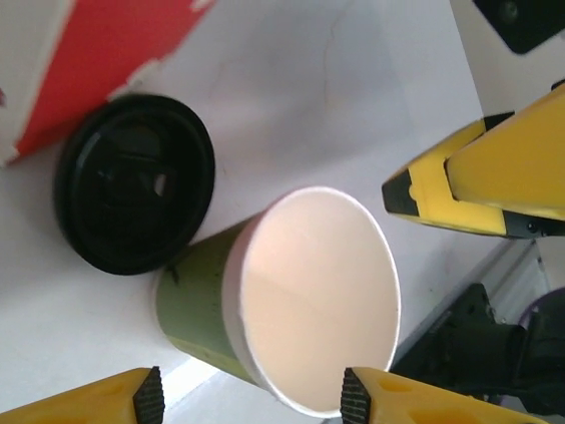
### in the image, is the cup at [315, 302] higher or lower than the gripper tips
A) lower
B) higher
B

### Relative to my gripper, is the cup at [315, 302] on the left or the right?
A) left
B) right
B

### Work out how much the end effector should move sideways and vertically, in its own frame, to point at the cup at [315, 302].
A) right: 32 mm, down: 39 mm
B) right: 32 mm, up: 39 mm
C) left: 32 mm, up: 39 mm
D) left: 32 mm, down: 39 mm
A

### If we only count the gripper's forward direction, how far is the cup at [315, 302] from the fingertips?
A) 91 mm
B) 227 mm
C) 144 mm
A

